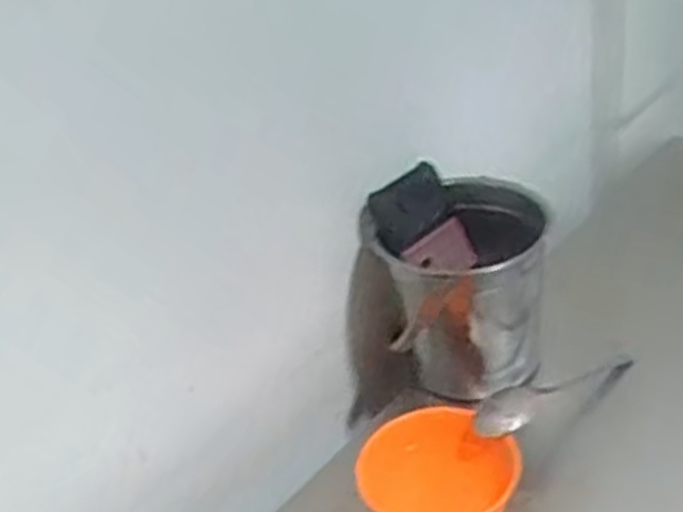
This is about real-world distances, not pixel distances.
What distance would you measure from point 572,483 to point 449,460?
8.5 centimetres

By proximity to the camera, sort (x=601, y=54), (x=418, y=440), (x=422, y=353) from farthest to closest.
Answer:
(x=601, y=54) → (x=422, y=353) → (x=418, y=440)

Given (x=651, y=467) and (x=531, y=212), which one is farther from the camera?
(x=531, y=212)

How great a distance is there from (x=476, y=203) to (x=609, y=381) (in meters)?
0.17

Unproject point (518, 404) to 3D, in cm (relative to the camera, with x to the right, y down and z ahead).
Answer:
(12.5, 10.5, 66.4)

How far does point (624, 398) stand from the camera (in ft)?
2.30

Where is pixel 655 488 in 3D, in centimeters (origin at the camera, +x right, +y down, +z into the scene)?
(21.7, 16.0, 64.5)

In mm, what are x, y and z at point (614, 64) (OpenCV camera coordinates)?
(338, -238, 1153)

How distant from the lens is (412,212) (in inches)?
29.34

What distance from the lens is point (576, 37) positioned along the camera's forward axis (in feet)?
3.51

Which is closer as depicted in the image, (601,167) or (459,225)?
(459,225)

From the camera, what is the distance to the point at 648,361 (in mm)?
736

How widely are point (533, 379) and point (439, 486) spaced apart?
14.5 cm

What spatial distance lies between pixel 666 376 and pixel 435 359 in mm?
178

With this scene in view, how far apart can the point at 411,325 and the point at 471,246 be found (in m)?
0.10

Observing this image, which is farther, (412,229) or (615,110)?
(615,110)

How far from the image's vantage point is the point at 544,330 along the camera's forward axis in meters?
0.79

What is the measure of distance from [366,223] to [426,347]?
0.355 ft

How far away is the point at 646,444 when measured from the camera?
67.3cm

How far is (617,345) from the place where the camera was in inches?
29.99

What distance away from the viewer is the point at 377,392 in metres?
0.78

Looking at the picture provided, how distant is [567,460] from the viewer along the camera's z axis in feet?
2.13

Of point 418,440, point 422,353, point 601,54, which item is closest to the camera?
point 418,440
